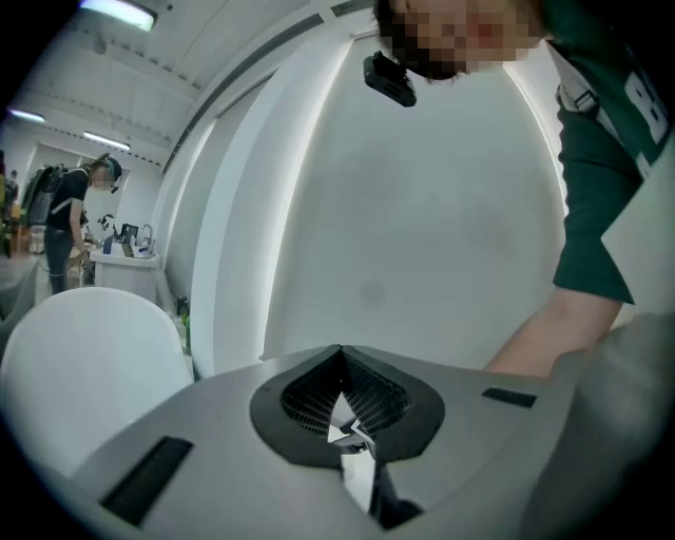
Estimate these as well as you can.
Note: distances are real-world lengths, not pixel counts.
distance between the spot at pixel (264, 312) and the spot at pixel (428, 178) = 58.2 centimetres
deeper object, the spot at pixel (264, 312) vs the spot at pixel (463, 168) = the spot at pixel (264, 312)
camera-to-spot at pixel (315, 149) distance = 45.1 centimetres
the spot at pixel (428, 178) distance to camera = 29.9 centimetres
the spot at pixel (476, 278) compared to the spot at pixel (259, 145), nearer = the spot at pixel (476, 278)
